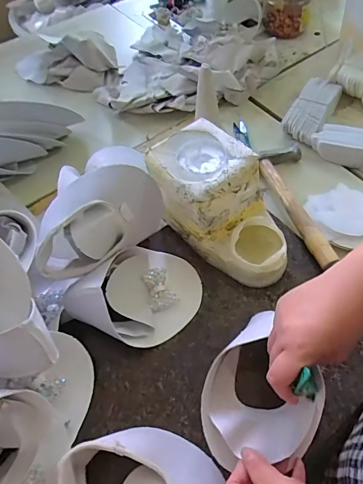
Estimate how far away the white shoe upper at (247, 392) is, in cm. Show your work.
Opposite edges: (272, 311), (272, 464)
Actual size ≈ 16.2 cm
Size in the image = 464 − 311 = 153 px
Focal length ≈ 380 px
Distance from the camera = focal length × actual size ÷ size in the image = 380 × 16.2 ÷ 153 = 40.2 cm
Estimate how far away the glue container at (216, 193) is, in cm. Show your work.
Opposite edges: (200, 118), (260, 287)
Actual size ≈ 23.7 cm
Size in the image = √((260 − 200)² + (287 − 118)²) = 179 px
Distance from the camera = focal length × actual size ÷ size in the image = 380 × 23.7 ÷ 179 = 50.3 cm
